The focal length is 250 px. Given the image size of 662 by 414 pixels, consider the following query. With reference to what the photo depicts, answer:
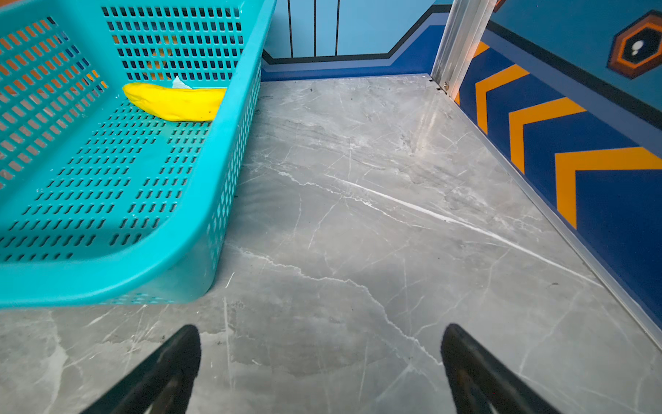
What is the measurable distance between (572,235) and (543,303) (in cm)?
10.6

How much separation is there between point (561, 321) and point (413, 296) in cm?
9.9

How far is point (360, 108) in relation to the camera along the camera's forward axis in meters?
0.329

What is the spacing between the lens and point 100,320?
0.523 ft

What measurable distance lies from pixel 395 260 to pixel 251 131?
21.1 centimetres

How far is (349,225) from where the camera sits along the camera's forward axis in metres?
0.215

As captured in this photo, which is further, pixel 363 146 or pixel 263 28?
pixel 363 146

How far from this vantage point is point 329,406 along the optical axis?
0.467 feet

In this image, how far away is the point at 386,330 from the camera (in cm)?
16.8

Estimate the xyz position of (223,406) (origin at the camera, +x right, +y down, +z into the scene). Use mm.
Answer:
(-61, 104, 139)

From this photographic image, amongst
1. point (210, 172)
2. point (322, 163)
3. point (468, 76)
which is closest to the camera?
point (210, 172)

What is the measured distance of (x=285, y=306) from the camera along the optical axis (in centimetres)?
17.2

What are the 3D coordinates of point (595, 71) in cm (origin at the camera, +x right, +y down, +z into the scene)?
(26.1, -12.6, 25.0)

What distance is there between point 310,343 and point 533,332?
0.488 feet

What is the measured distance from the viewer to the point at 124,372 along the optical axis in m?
0.144

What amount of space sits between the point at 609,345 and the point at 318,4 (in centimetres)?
44.4

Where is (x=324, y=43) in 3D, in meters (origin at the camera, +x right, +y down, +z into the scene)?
(-0.011, -0.245, 0.382)

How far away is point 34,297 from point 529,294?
261 mm

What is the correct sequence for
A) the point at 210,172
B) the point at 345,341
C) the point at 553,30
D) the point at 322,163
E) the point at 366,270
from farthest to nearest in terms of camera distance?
the point at 553,30
the point at 322,163
the point at 366,270
the point at 345,341
the point at 210,172

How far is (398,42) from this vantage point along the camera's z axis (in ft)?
1.318

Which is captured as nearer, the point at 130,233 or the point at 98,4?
the point at 130,233

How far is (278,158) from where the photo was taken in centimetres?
26.0

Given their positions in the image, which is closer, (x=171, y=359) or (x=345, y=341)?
(x=171, y=359)
